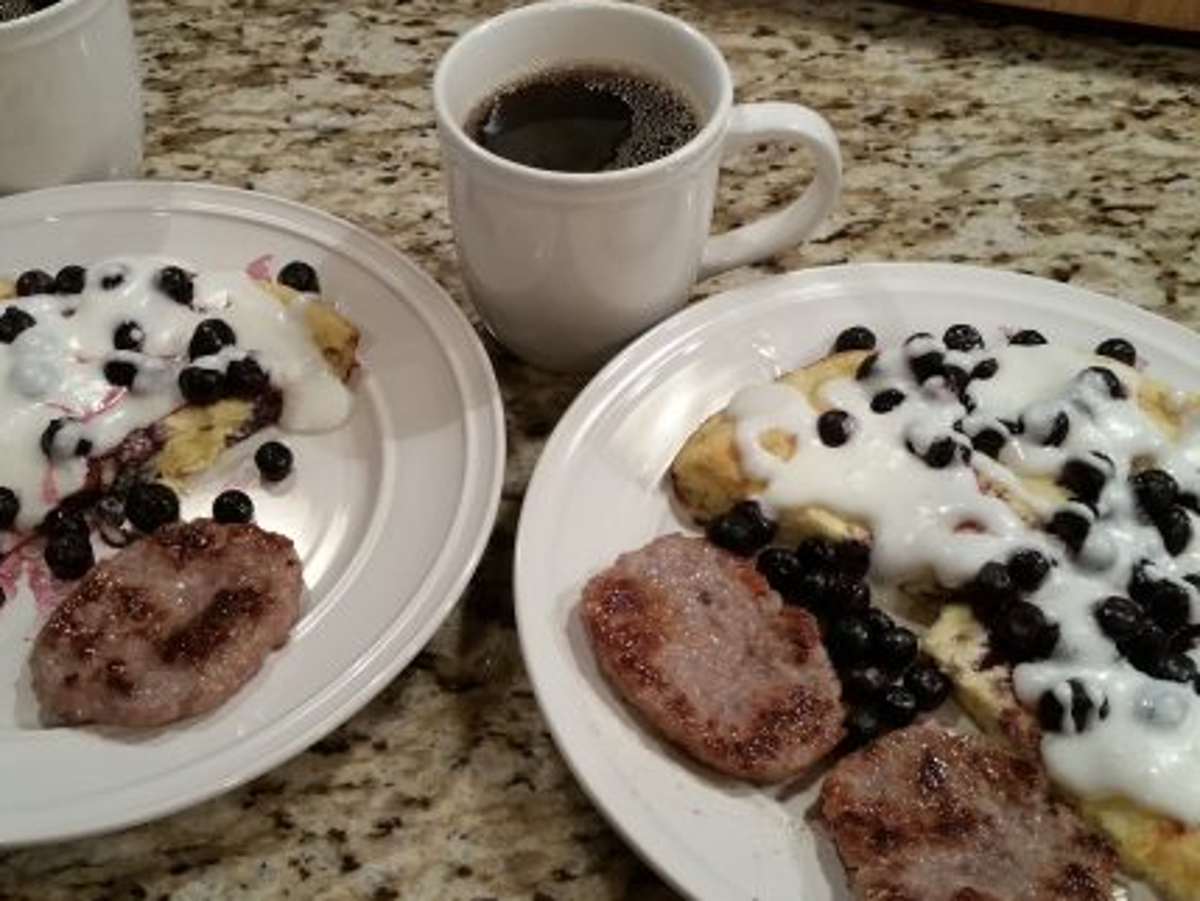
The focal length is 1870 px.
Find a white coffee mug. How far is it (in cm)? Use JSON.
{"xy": [611, 219], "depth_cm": 52.5}
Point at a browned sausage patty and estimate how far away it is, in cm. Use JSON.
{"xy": [166, 625], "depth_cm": 48.9}
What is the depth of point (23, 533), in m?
0.531
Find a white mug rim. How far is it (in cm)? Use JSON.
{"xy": [597, 177], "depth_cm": 51.4}
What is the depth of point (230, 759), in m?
0.457
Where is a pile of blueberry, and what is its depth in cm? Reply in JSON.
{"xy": [843, 622], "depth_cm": 49.4}
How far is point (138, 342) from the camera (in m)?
0.557
